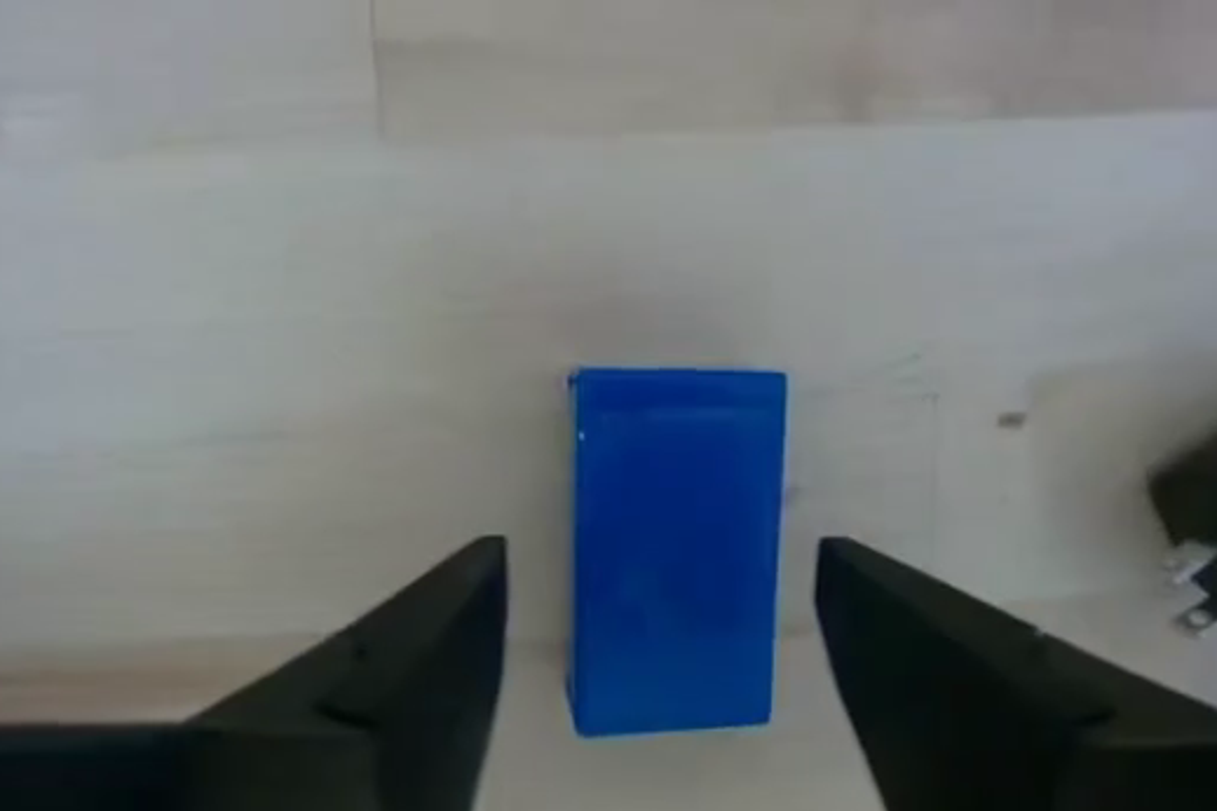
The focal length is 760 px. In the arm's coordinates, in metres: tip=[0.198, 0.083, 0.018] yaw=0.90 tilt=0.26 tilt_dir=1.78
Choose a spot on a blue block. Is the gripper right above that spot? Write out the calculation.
Blue block: pixel (681, 547)
Where the gripper would land: (655, 557)
Offset right in the image: about 0.004 m
Offset up in the image: about 0.001 m
Image right, in the arm's axes = (cos(yaw), sin(yaw)) = (cos(0.90), sin(0.90)) = (0.622, 0.783)
Image up, in the arm's axes = (-sin(yaw), cos(yaw)) = (-0.783, 0.622)
Move = offset right * image right + offset up * image up = 0.004 * (0.622, 0.783) + 0.001 * (-0.783, 0.622) = (0.002, 0.004) m
Target = tip + move = (0.198, 0.083) + (0.002, 0.004) = (0.200, 0.087) m
Distance to move = sqrt(0.002^2 + 0.004^2) = 0.004 m
Lined up (within 0.02 m)? 0.004 < 0.02, so yes
